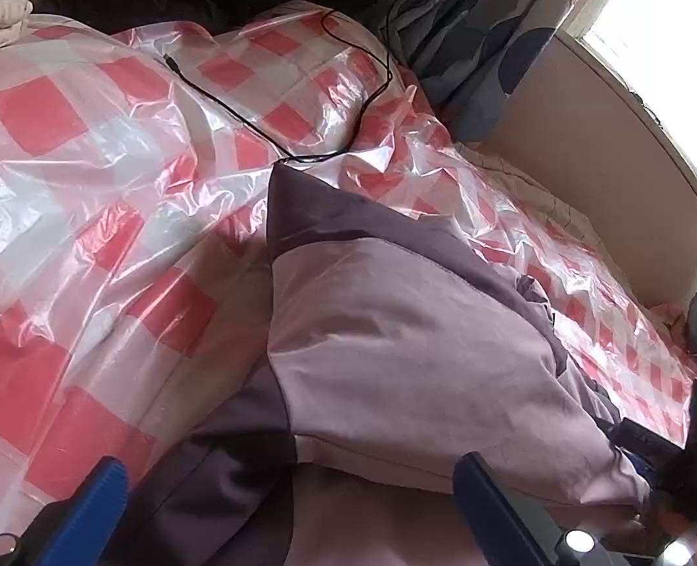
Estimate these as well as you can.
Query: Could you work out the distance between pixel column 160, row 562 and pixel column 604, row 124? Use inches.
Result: approximately 45.8 in
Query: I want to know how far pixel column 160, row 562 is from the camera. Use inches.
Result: approximately 4.4 in
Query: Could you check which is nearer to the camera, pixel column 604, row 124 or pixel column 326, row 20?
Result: pixel column 326, row 20
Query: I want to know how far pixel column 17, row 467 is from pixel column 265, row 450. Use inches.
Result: approximately 4.4 in
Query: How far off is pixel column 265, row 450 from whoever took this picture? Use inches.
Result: approximately 5.9 in
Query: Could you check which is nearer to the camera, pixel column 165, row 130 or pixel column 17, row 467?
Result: pixel column 17, row 467
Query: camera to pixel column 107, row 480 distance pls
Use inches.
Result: approximately 3.0 in
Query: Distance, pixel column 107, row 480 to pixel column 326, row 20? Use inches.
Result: approximately 27.3 in
